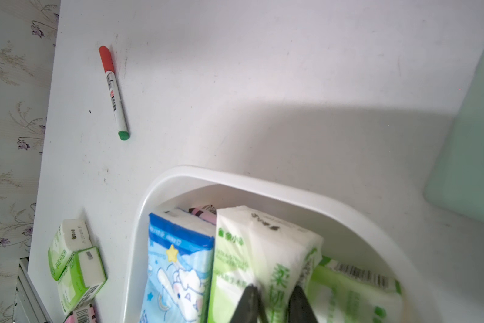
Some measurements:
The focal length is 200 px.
<question>Which sideways error, left or right from the camera's view, does the red-capped marker pen located at (113,91) have when the gripper is the reference?</question>
<answer>left</answer>
<question>If a second camera were placed far out along the first camera's view direction, facing back at it, which object would it see as more distant, the red-capped marker pen located at (113,91) or the green-and-white packet located at (260,246)?</question>
<answer>the green-and-white packet</answer>
<question>If you traced a finger across the picture starting from its right side, would it hit the green-and-white packet located at (260,246) after the red-capped marker pen located at (113,91)?</question>
<answer>no</answer>
<question>With only the camera's flash lighting them and equally reflective surfaces, which should I tell someone will look brighter, the green-and-white packet located at (260,246) or the red-capped marker pen located at (113,91)?</question>
<answer>the green-and-white packet</answer>
<question>In pixel coordinates with the origin at the top-left and y increasing downward, which has the larger y value: the red-capped marker pen located at (113,91) or the green-and-white packet located at (260,246)?</question>
<answer>the green-and-white packet</answer>
